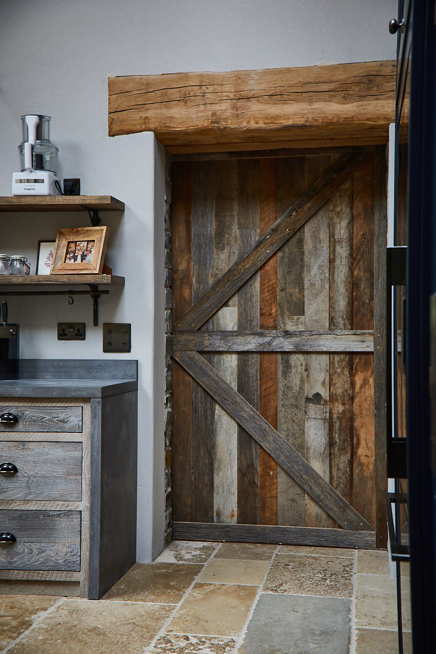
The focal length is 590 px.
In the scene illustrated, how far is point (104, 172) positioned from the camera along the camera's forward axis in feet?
9.40

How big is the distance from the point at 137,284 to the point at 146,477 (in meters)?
0.93

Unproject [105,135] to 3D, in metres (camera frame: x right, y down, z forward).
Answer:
(-0.55, -0.93, 2.87)

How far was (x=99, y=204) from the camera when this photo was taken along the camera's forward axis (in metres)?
2.65

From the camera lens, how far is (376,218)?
2.96m

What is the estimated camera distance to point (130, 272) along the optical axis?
2848 mm

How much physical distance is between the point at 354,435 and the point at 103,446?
4.31 feet

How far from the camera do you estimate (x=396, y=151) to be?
1817 millimetres

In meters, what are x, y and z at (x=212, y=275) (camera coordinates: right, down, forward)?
(-0.03, -0.28, 3.14)

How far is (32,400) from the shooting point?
7.93 ft

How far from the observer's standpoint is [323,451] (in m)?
3.04

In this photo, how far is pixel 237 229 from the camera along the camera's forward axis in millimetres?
3119

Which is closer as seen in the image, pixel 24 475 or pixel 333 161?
pixel 24 475

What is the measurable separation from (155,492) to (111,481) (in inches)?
17.1

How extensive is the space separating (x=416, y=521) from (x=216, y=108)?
2.32m

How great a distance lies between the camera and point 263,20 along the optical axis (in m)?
2.78

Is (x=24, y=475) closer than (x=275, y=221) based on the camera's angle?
Yes

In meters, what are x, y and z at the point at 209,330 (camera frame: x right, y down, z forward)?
(-0.04, 0.02, 3.14)

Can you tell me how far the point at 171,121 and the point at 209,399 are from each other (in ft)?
4.64

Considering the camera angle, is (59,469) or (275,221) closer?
(59,469)

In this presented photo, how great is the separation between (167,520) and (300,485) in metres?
0.71
